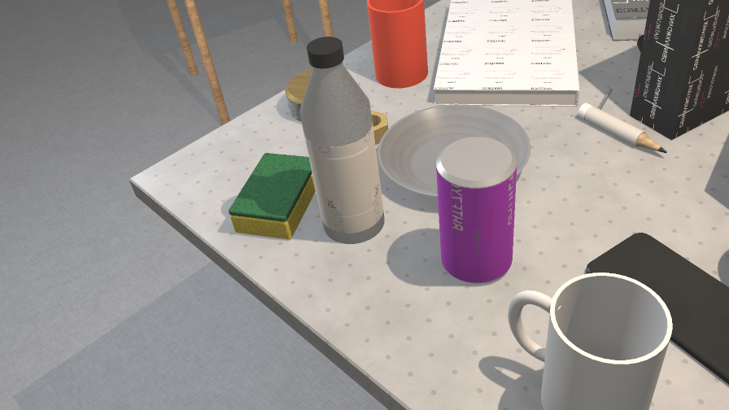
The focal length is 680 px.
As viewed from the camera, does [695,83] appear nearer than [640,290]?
No

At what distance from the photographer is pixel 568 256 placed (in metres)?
0.633

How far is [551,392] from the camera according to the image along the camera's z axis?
49.2cm

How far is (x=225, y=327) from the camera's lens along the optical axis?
1.522 metres

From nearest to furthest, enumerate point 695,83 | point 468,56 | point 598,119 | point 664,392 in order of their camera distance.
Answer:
point 664,392, point 695,83, point 598,119, point 468,56

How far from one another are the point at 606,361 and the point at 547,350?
5.9 cm

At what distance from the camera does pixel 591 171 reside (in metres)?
0.719

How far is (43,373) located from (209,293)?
15.29 inches

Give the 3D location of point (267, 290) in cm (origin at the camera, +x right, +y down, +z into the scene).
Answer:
(-9.2, 8.1, 64.4)

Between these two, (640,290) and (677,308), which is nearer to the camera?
(640,290)

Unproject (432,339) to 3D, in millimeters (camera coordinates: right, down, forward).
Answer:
(58, 115, 581)

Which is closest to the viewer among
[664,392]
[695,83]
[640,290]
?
[640,290]

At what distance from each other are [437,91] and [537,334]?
0.362 m

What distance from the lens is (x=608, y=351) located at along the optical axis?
1.740ft

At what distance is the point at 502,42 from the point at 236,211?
0.431 m

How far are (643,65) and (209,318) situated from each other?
1119mm

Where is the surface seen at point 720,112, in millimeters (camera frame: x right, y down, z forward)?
(397, -103, 761)

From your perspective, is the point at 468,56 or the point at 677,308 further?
the point at 468,56

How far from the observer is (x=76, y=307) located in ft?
5.306

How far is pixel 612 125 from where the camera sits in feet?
2.459

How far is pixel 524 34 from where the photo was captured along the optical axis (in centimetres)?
90.2

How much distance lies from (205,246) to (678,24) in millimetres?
524

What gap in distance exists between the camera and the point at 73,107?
2.311 metres
